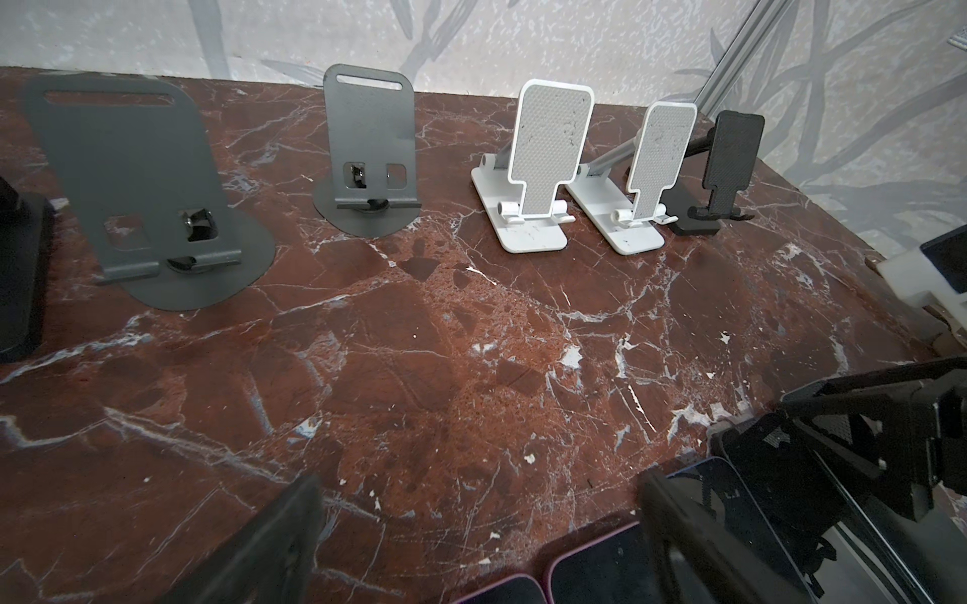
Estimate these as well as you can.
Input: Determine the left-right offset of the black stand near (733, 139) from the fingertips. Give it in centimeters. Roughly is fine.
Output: 25 to the right
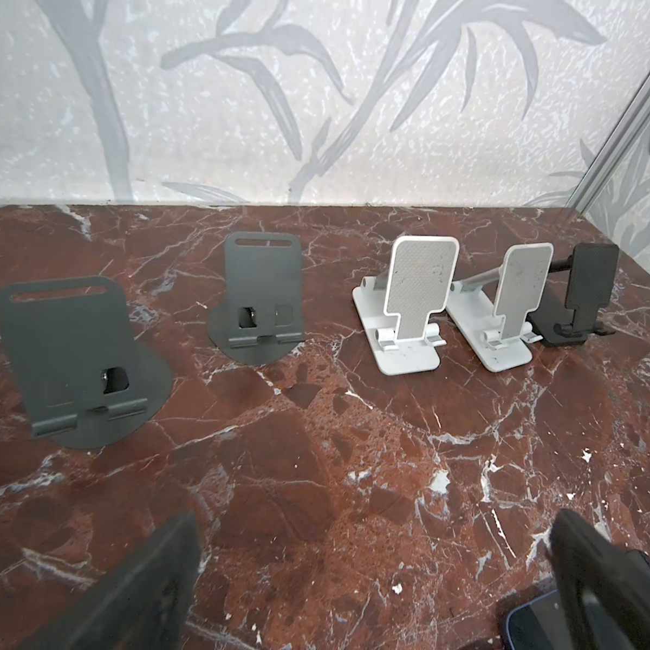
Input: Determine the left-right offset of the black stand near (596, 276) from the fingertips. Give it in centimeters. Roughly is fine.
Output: 25 to the right
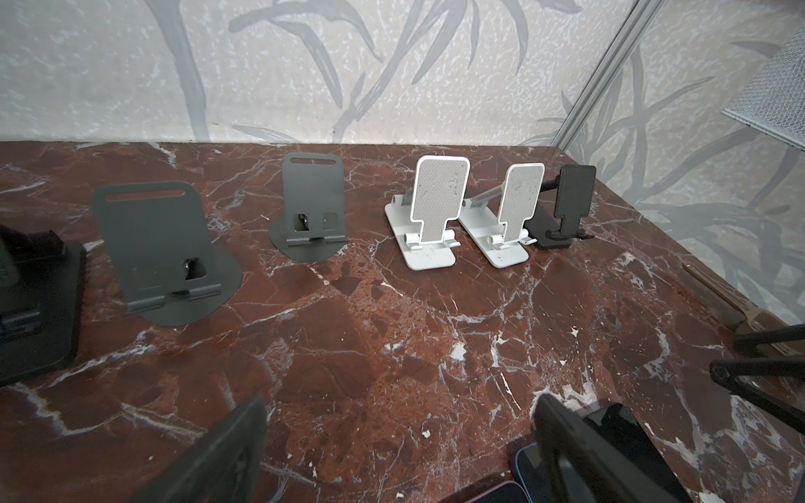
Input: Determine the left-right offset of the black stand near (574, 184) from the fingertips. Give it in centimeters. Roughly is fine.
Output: 24 to the right
